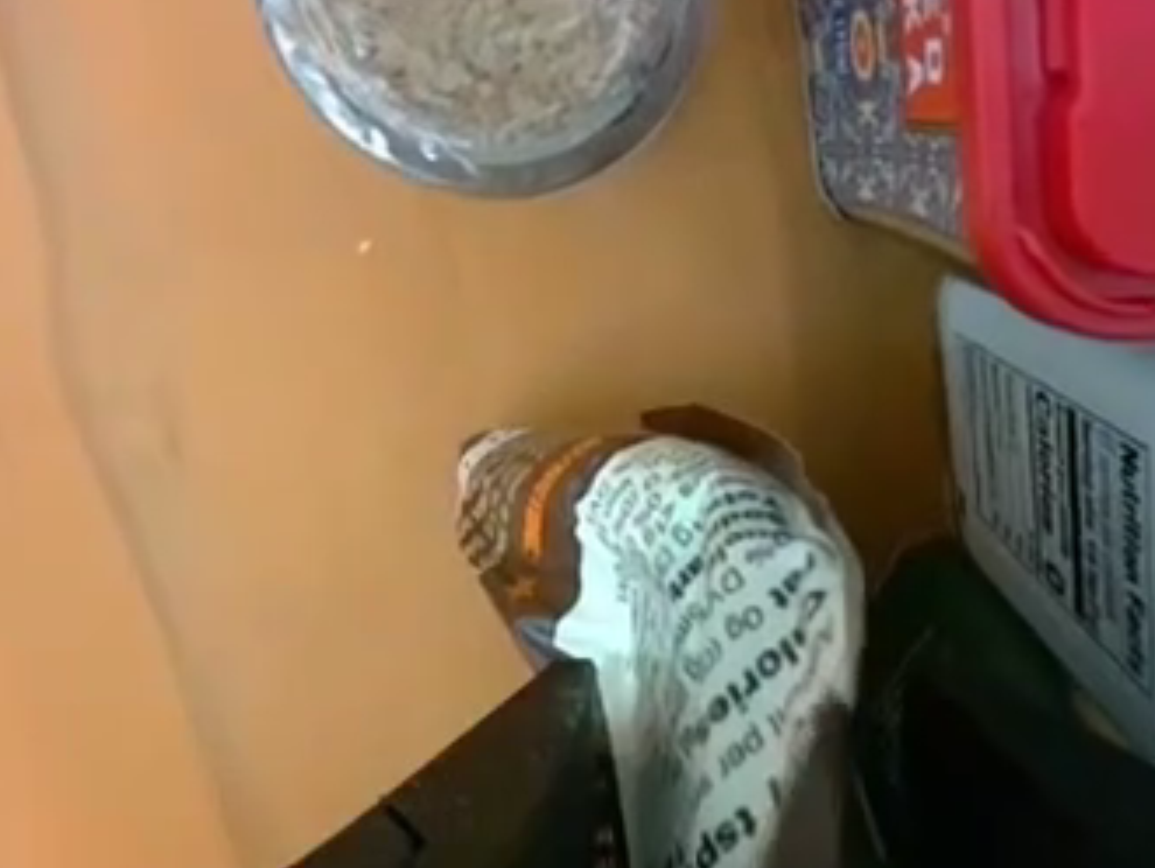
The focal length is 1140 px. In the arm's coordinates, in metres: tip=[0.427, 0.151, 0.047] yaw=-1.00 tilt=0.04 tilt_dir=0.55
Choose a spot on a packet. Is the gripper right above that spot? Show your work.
Packet: at (659, 551)
Where the gripper would land: (755, 701)
Gap right in the image ~ -0.009 m
Gap up in the image ~ 0.017 m
Image right, in the arm's axes = (cos(yaw), sin(yaw)) = (cos(-1.00), sin(-1.00)) = (0.540, -0.841)
Image up, in the arm's axes = (-sin(yaw), cos(yaw)) = (0.841, 0.540)
Move = gap right * image right + gap up * image up = -0.009 * (0.540, -0.841) + 0.017 * (0.841, 0.540) = (0.009, 0.017) m
Target = tip + move = (0.427, 0.151) + (0.009, 0.017) = (0.436, 0.168) m
Length of the move = sqrt(0.009**2 + 0.017**2) = 0.019 m
Lined up (within 0.02 m)? 0.019 < 0.02, so yes
